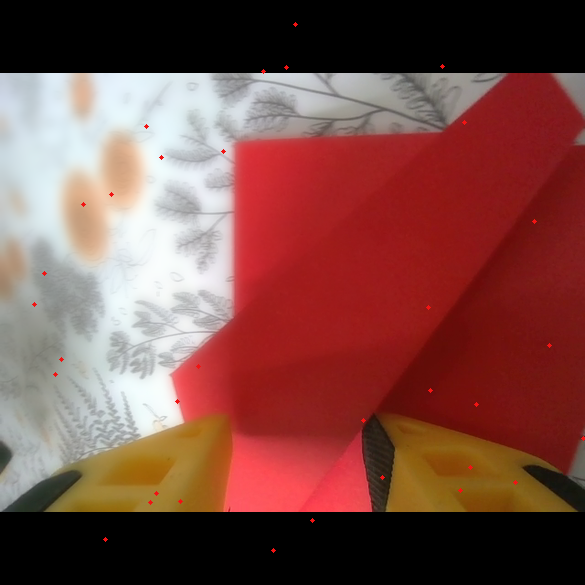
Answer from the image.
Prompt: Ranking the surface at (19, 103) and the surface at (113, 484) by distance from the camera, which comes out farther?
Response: The surface at (19, 103)

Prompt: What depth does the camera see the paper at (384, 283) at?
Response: About 7.9 cm

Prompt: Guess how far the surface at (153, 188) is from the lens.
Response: About 13.1 cm

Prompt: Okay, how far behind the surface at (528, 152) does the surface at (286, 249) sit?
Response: About 3.6 cm

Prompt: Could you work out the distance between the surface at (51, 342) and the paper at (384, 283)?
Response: About 23.2 cm

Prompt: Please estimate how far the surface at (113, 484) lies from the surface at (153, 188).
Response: About 10.2 cm

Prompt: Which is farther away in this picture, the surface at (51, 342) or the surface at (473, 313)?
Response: The surface at (51, 342)

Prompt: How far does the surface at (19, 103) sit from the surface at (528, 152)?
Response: About 22.4 cm

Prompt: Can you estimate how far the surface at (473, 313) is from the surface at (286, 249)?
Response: About 5.0 cm

